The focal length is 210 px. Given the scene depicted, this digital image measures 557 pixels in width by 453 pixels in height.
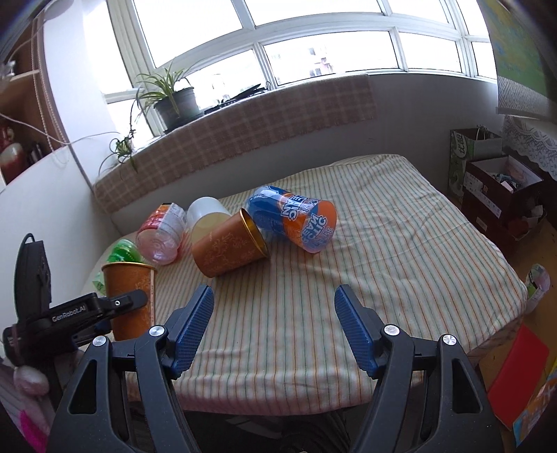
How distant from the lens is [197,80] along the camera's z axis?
39.19 inches

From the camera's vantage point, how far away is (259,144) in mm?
515

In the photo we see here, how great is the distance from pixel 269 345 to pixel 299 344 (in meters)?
0.029

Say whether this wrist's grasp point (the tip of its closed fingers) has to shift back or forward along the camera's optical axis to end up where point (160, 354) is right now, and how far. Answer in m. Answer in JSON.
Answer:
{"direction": "back", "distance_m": 0.067}

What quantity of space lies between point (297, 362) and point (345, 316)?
0.104 meters

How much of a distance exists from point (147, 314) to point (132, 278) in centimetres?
4.1

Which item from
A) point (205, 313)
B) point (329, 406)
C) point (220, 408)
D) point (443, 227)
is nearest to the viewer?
point (205, 313)

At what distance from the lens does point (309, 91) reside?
1.428 feet

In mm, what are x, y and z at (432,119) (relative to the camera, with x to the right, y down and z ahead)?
(482, -344, 454)

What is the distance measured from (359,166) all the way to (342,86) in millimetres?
230

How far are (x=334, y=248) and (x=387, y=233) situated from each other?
7.3 centimetres

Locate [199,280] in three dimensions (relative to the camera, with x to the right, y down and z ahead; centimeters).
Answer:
(-10.9, 7.0, 29.3)

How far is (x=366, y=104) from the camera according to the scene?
444 mm

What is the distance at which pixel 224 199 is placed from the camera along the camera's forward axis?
48.3 cm

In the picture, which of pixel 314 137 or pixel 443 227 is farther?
pixel 314 137

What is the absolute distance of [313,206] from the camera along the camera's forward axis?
0.770ft

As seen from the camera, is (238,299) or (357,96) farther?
(357,96)

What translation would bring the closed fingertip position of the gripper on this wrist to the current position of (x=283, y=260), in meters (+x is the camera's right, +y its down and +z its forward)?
(0.010, 0.000, 0.143)

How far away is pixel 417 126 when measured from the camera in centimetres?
47.4

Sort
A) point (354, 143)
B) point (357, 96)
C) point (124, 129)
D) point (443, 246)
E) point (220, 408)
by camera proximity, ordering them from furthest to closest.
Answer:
point (124, 129) > point (354, 143) > point (357, 96) > point (443, 246) > point (220, 408)

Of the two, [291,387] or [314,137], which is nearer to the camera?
[291,387]

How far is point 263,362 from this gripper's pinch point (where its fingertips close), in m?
0.098

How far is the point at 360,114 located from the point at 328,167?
0.662 ft

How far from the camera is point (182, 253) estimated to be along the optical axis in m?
0.361

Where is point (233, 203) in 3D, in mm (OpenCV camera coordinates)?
(-88, -61, 450)

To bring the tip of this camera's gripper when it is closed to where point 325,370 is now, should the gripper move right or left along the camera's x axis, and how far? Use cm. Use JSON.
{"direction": "right", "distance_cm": 4.2}

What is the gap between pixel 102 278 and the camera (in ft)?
0.958
